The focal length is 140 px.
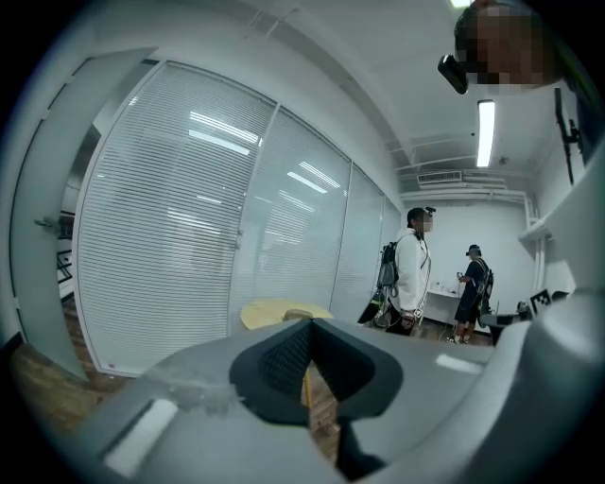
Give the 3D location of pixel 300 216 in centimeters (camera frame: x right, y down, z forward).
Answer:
(-6.7, -26.5, 125.0)

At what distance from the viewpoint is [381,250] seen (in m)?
2.364

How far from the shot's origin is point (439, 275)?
244.4 centimetres

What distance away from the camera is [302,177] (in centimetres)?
123.3

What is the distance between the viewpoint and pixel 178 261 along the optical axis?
70.0cm

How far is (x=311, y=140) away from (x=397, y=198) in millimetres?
2495

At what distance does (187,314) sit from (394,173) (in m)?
3.920

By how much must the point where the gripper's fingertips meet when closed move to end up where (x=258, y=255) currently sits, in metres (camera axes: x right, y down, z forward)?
(-0.379, 0.022, 0.930)

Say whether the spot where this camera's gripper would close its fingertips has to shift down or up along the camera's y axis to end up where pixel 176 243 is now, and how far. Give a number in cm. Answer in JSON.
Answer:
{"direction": "up", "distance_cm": 6.8}

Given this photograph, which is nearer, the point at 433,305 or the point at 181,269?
the point at 181,269

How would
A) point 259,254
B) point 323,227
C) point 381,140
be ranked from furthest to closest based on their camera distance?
point 381,140
point 323,227
point 259,254

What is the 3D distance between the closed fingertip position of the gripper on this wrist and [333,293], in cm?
161.2

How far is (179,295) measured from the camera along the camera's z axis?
70.3cm

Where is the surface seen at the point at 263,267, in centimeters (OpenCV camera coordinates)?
(-34.4, 17.3, 106.9)

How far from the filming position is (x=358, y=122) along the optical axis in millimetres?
1739

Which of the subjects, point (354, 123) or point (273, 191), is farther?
point (354, 123)

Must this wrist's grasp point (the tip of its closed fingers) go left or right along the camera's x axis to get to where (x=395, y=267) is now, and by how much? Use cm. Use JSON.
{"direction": "right", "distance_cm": 74.6}

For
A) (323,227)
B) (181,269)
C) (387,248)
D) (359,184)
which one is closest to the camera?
(181,269)

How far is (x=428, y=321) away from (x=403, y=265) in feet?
9.575

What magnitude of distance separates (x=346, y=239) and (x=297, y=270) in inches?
29.86

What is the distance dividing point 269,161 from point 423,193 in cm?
319.9

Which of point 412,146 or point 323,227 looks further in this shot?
point 412,146

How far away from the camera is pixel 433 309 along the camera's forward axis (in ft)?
7.973

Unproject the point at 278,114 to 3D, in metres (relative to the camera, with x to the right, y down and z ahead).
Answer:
(-0.267, -1.196, 1.015)

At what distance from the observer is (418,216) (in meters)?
1.080

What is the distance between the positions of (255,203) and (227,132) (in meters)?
0.584

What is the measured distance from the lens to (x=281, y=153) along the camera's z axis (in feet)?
3.541
